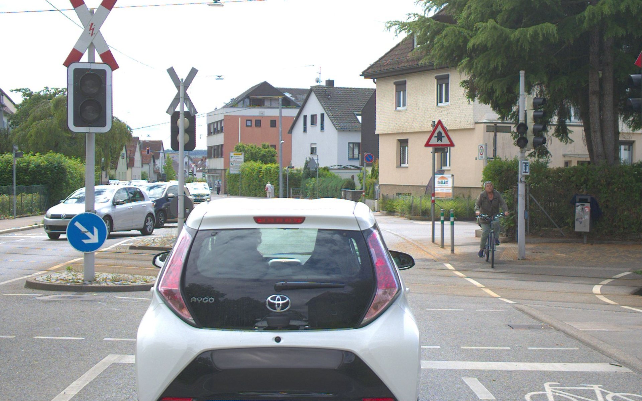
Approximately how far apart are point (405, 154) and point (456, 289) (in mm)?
37671

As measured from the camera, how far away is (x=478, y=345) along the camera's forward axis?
1199 cm

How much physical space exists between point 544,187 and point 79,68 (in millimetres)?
14745

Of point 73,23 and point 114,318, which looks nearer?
point 114,318

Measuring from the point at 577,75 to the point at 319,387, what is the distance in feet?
78.2

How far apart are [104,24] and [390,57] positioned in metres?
41.4

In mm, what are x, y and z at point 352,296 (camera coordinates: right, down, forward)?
(182, 536, 6155)

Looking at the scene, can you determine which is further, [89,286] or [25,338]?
[89,286]

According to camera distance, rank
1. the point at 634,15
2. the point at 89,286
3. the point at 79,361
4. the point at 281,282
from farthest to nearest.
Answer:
the point at 634,15 > the point at 89,286 > the point at 79,361 > the point at 281,282

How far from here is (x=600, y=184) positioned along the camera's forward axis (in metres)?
27.3

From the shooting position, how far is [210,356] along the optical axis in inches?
240

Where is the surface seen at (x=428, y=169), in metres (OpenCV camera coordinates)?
(5.20, -1.29, 54.57)

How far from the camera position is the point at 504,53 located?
2529 centimetres

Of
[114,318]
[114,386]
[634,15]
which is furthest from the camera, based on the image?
[634,15]

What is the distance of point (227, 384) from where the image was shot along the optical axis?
606 cm

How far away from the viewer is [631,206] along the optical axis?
89.1 feet

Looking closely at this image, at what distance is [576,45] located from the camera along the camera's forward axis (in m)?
27.7

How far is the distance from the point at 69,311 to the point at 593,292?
9.18 m

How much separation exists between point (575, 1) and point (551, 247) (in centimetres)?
678

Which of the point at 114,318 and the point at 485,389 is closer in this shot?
the point at 485,389

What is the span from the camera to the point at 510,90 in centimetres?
2557

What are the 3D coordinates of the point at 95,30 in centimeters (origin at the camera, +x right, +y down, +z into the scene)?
(-326, -240, 1674)

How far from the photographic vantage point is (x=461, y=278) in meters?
21.2
